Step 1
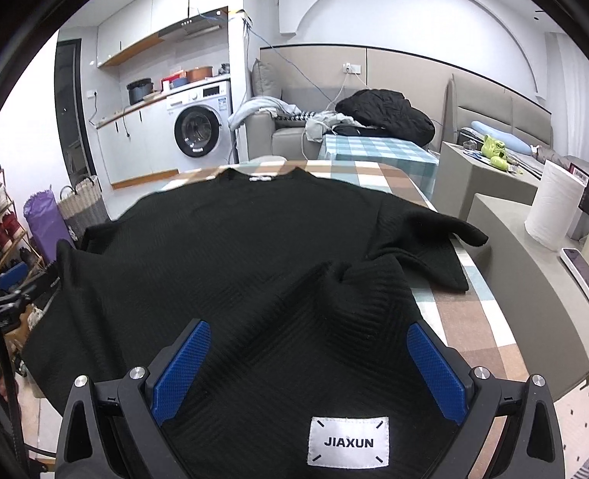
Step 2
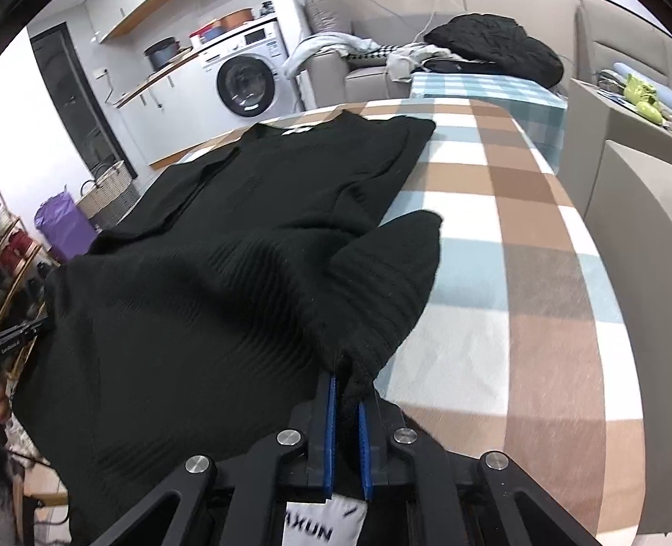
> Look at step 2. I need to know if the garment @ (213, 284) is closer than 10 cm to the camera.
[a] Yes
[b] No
b
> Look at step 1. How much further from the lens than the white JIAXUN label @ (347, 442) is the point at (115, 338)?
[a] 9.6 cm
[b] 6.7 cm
b
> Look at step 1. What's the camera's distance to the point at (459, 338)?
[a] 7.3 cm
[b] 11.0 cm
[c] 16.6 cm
c
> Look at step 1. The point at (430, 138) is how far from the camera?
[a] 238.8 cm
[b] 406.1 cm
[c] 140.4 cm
c
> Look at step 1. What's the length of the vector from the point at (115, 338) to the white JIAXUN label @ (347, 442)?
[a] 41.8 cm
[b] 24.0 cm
b
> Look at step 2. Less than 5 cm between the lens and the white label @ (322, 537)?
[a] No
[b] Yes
a
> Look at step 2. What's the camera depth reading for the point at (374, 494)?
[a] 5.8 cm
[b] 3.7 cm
a
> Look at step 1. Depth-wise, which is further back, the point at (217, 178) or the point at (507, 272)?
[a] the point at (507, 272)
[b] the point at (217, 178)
b
